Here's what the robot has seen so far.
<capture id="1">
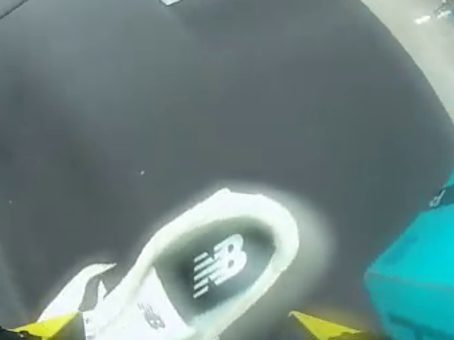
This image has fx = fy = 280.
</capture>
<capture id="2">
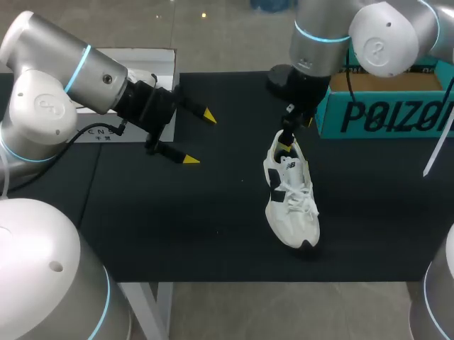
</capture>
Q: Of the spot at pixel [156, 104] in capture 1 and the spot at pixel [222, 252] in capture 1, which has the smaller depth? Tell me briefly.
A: Looks like the spot at pixel [222, 252] in capture 1.
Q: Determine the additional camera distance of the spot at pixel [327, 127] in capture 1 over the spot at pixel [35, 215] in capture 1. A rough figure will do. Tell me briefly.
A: Around 6 centimetres, I think.
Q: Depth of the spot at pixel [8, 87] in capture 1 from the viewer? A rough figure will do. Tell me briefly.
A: The camera is 28 centimetres from the spot at pixel [8, 87] in capture 1.
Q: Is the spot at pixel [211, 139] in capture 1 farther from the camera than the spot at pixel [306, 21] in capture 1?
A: no
